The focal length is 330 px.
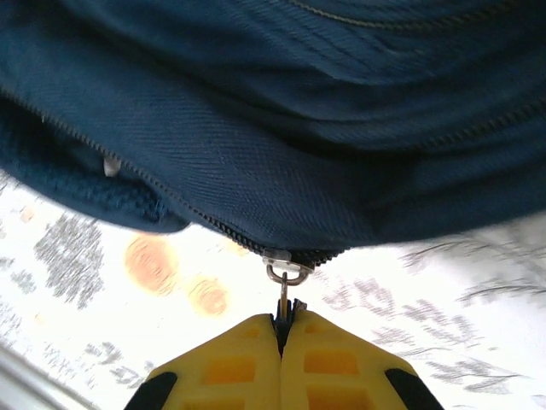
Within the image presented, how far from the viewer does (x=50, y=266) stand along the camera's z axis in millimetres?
218

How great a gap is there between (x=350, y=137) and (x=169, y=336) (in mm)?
161

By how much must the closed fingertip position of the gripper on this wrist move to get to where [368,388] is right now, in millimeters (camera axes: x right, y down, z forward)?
(15, -4, -36)

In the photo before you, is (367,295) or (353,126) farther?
(367,295)

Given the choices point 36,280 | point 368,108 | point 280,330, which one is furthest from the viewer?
point 36,280

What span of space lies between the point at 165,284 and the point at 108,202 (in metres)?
0.06

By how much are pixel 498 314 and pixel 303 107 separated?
0.13m

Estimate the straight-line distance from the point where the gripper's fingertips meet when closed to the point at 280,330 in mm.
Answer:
14

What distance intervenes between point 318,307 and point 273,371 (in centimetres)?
11.4

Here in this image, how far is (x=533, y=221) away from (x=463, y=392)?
8.7 cm

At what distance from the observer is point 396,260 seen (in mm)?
160

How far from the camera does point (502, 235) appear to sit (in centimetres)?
14.7

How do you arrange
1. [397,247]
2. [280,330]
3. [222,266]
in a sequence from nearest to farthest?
[280,330], [397,247], [222,266]

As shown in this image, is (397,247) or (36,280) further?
(36,280)

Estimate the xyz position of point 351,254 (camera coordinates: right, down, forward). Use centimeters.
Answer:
(3.8, 2.4, 16.5)

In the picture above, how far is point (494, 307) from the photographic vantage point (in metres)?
0.15

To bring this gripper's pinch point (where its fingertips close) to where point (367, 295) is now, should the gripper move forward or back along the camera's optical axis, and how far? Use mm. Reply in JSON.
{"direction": "forward", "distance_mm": 72}

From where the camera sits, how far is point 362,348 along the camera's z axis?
71 millimetres

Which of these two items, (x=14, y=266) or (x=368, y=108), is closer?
(x=368, y=108)

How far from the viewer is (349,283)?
0.547 feet

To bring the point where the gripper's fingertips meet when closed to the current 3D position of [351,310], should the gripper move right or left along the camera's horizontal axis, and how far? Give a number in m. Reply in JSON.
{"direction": "right", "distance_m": 0.037}

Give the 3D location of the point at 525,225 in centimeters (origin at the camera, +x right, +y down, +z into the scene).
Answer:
(10.9, 0.9, 14.4)

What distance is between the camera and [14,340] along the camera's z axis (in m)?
0.23

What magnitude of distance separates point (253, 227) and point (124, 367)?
0.17 m

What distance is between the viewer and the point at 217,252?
0.18m

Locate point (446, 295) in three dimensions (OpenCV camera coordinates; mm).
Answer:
(80, 42, 155)

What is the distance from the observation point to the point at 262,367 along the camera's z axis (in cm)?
6.5
